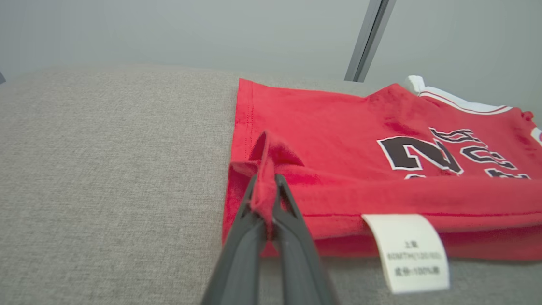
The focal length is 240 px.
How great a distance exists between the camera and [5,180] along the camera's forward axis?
0.166 m

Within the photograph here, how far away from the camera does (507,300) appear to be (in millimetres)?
140

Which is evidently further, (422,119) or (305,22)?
(305,22)

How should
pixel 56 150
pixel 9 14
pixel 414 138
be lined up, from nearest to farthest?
pixel 56 150, pixel 414 138, pixel 9 14

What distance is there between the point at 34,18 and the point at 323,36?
24.88 inches

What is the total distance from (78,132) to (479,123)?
440 millimetres

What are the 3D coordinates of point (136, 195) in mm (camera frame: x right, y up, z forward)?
(-93, -29, 165)

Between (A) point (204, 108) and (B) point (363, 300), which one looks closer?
(B) point (363, 300)

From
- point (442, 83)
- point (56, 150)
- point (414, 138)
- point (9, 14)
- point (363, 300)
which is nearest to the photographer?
point (363, 300)

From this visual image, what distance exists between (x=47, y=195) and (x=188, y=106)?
14.1 centimetres

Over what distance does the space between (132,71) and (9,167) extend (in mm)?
193

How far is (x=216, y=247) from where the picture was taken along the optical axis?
0.474 ft

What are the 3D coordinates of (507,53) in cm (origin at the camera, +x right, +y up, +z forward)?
(63.8, 26.7, 60.7)

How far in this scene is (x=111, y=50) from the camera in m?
0.530

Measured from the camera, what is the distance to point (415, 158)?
212 mm

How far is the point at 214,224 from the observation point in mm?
155

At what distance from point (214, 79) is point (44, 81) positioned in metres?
0.210

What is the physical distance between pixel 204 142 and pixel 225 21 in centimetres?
41.2

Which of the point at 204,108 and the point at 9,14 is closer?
the point at 204,108

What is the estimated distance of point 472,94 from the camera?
69.5 centimetres

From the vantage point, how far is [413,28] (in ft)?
1.861

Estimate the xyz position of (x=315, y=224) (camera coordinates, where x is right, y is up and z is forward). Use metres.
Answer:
(0.019, -0.031, 0.103)

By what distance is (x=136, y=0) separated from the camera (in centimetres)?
46.9
